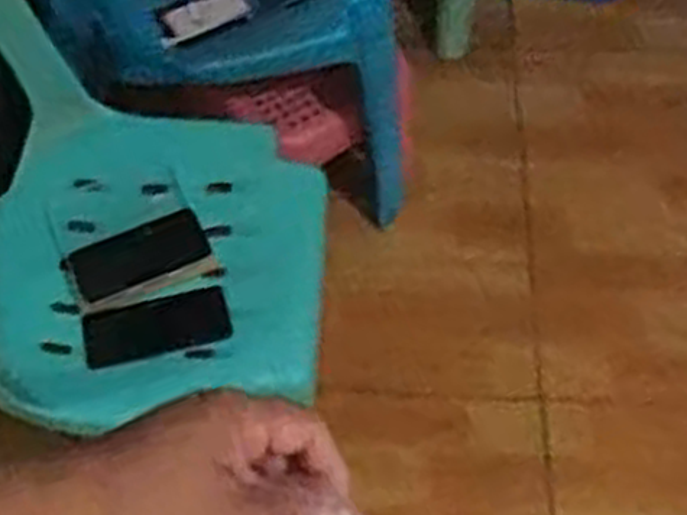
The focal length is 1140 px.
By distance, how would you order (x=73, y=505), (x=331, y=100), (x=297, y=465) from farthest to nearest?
(x=331, y=100)
(x=297, y=465)
(x=73, y=505)

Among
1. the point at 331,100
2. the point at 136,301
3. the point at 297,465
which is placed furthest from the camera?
the point at 331,100

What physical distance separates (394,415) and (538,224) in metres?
0.342

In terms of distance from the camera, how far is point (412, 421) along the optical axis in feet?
4.817

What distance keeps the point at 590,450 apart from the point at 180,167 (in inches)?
25.33

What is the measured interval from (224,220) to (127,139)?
14.1 cm

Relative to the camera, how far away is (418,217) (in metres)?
1.613

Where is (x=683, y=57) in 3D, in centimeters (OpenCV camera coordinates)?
(50.4, -30.2, 176.9)

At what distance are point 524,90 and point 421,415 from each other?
560 millimetres

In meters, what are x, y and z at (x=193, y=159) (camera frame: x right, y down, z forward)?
(-0.166, -0.107, 1.238)

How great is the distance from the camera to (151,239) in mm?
1195

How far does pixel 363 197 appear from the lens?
1607 mm

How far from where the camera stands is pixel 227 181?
1231 mm

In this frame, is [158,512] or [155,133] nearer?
[158,512]

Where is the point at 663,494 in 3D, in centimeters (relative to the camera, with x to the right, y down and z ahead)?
(38.4, 28.6, 144.9)

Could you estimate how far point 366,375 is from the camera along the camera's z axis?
1.560m

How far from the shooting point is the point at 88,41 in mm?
1362

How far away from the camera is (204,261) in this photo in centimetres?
118.7

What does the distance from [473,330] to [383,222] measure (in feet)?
0.637

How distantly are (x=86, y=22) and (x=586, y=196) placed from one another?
0.742m

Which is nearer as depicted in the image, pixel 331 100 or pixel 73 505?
pixel 73 505

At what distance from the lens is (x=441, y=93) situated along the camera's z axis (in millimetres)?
1735
